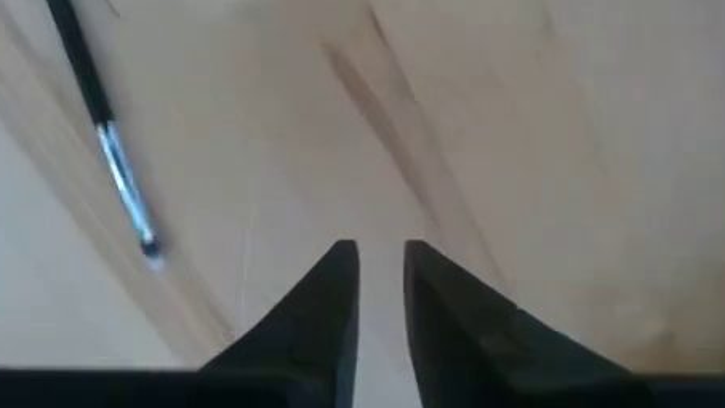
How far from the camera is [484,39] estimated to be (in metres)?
0.168

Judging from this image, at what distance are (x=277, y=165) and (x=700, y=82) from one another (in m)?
0.146

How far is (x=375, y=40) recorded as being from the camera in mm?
166

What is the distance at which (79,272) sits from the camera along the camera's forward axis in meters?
0.193

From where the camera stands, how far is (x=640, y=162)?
0.190 metres

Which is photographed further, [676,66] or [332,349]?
[676,66]

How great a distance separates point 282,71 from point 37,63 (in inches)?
3.13

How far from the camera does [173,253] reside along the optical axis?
0.192 metres

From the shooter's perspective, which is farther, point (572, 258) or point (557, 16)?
point (572, 258)

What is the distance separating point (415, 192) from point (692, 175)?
10.1 cm

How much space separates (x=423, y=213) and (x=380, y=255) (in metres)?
0.023

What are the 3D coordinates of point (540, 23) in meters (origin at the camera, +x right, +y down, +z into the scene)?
(0.057, -0.058, 0.167)

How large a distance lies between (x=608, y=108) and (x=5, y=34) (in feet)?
0.657

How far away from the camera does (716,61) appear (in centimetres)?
17.6

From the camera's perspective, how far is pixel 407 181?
7.35 inches

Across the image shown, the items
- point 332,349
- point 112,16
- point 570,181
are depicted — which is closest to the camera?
point 332,349

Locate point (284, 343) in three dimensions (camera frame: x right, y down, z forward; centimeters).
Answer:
(-1.0, 1.7, 6.4)

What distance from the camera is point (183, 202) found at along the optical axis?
184mm

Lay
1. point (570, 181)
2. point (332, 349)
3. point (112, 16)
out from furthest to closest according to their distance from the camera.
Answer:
1. point (570, 181)
2. point (112, 16)
3. point (332, 349)

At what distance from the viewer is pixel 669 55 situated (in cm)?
17.4

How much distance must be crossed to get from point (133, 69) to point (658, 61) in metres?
0.173

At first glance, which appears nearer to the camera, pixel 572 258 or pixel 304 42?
pixel 304 42

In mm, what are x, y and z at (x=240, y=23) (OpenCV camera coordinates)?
(-39, -57, 161)
